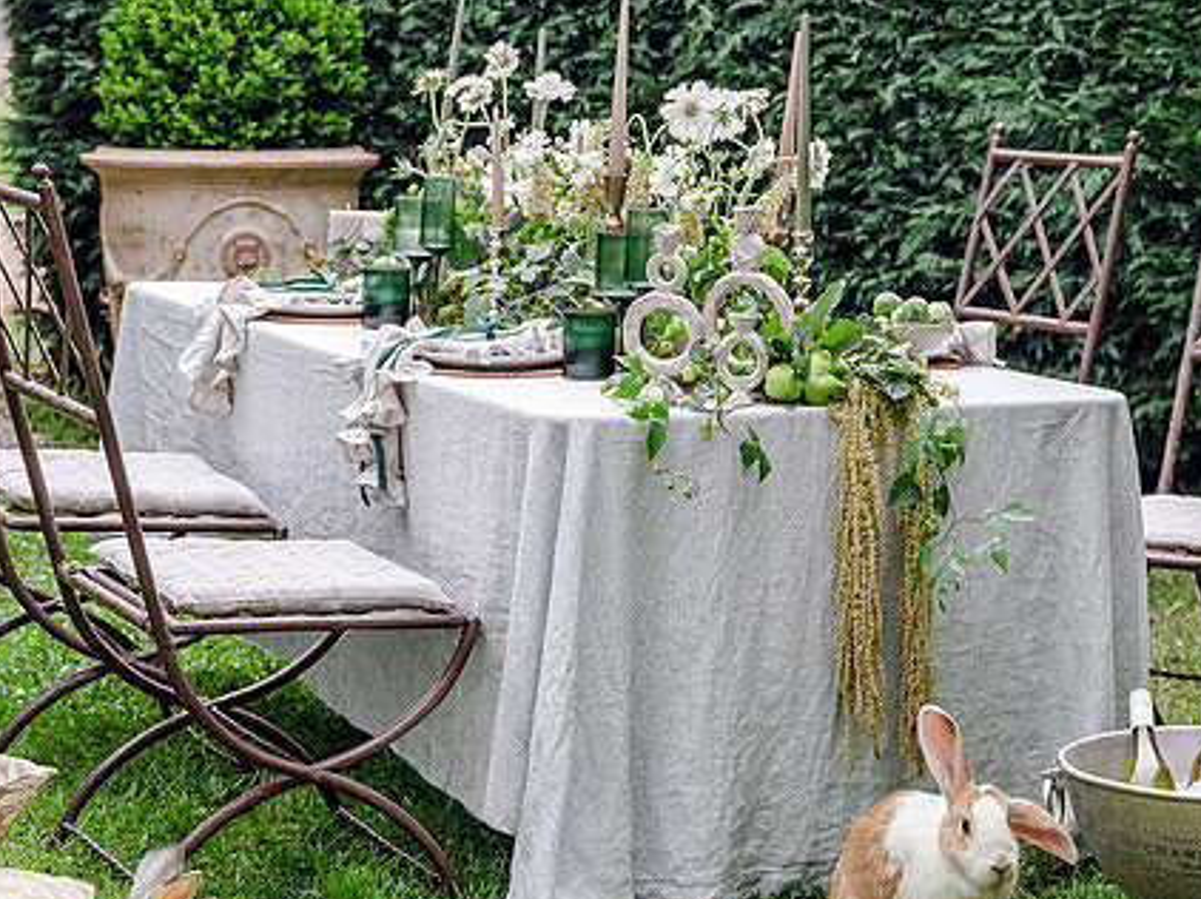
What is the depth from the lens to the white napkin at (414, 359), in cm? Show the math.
Opposite edges: (358, 495), (553, 321)
Physical span parallel to the image plane ≈ 41.0 cm
Span in pixels = √((553 − 358)² + (495 − 321)²) = 261 px
Focal length ≈ 2450 px
Distance from the camera = focal length × physical span ÷ span in pixels = 2450 × 41.0 ÷ 261 = 384.9 cm
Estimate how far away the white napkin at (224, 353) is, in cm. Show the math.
Opposite edges: (242, 275), (198, 414)
Physical span parallel to the image plane ≈ 27.0 cm
Span in pixels = √((242 − 198)² + (414 − 275)²) = 146 px
Distance from the camera = focal length × physical span ÷ span in pixels = 2450 × 27.0 ÷ 146 = 453.1 cm
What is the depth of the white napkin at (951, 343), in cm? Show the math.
Opposite edges: (895, 333), (997, 331)
Physical span parallel to the image plane ≈ 17.4 cm
Span in pixels = √((997 − 895)² + (333 − 331)²) = 102 px
Distance from the camera = focal length × physical span ÷ span in pixels = 2450 × 17.4 ÷ 102 = 417.9 cm
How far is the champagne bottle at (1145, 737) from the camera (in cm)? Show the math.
Opposite edges: (1149, 690), (1149, 787)
Physical span parallel to the image plane ≈ 13.1 cm
Span in pixels = 787 − 690 = 97 px
Distance from the camera = focal length × physical span ÷ span in pixels = 2450 × 13.1 ÷ 97 = 330.9 cm
